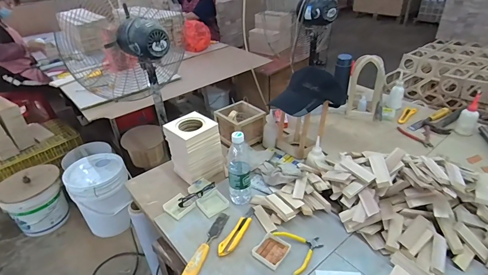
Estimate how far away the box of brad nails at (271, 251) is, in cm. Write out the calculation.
Opposite edges: (254, 247), (279, 265)
Real size ≈ 7.7 cm
Apparent size = √((279 − 254)² + (265 − 247)²) = 31 px
Focal length ≈ 300 px
Depth = focal length × real size ÷ apparent size = 300 × 7.7 ÷ 31 = 74.5 cm
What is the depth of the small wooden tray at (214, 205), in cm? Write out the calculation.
Opposite edges: (201, 211), (224, 196)
Real size ≈ 8.1 cm
Apparent size = √((224 − 201)² + (211 − 196)²) = 27 px
Depth = focal length × real size ÷ apparent size = 300 × 8.1 ÷ 27 = 90.0 cm
